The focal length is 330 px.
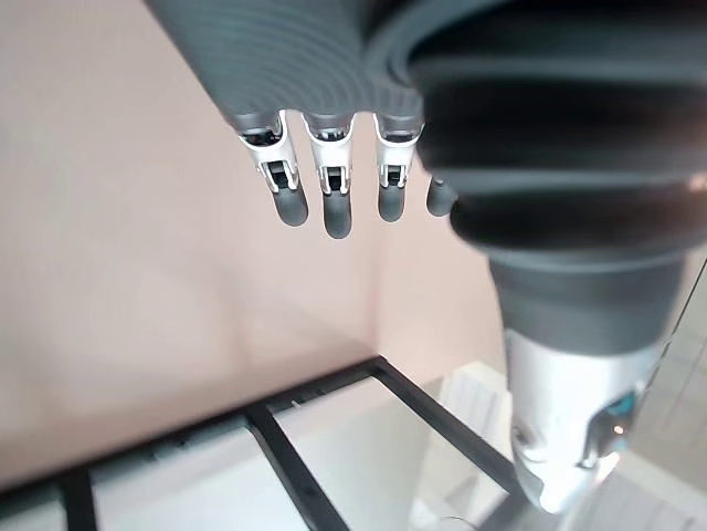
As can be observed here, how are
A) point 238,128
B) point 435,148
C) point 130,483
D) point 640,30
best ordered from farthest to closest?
point 130,483 > point 238,128 > point 435,148 > point 640,30

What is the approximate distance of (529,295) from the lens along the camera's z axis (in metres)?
0.06

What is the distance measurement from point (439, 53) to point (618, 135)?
27 millimetres

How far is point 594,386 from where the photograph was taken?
0.198 feet

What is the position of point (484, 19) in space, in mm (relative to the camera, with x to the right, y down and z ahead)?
(15, -32, 41)

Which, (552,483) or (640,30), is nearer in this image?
(640,30)

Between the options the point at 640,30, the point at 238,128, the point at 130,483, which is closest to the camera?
the point at 640,30

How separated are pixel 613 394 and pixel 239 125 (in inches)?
4.32

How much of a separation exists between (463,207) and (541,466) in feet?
0.20

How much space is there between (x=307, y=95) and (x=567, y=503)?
0.429ft

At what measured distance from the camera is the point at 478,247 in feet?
0.21

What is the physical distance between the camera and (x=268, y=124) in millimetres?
99

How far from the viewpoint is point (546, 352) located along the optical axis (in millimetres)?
67

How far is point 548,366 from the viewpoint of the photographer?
0.07 metres

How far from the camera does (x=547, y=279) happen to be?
0.06m

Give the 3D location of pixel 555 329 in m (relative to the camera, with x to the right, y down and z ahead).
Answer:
(0.037, 0.010, 0.064)

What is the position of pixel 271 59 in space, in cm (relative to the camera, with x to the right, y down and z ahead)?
(-1.5, -3.6, 5.6)

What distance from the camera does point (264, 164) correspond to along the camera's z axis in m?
0.13

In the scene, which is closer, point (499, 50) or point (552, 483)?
point (499, 50)

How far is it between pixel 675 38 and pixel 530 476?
99 millimetres

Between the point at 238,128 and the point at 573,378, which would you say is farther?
the point at 238,128

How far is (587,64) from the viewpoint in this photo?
0.137 ft
